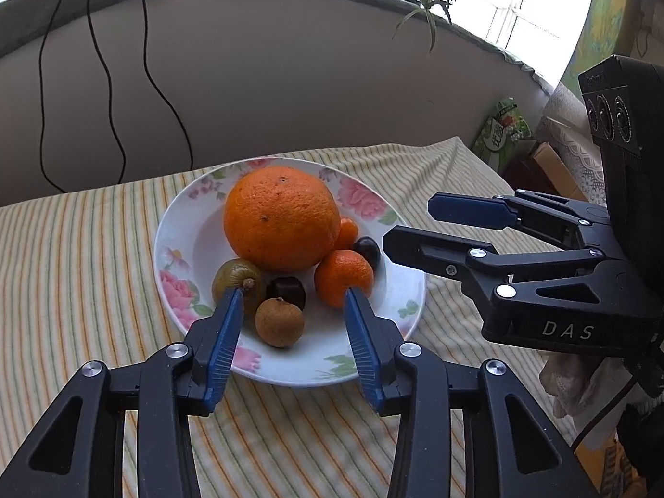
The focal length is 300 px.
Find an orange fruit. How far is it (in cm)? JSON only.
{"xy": [281, 213], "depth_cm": 15.9}
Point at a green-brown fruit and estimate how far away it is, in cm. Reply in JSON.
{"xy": [241, 274], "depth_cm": 15.2}
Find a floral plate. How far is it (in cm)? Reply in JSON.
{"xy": [191, 242], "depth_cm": 18.3}
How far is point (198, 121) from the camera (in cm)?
39.8
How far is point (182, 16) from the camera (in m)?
0.28
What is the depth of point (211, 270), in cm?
18.2
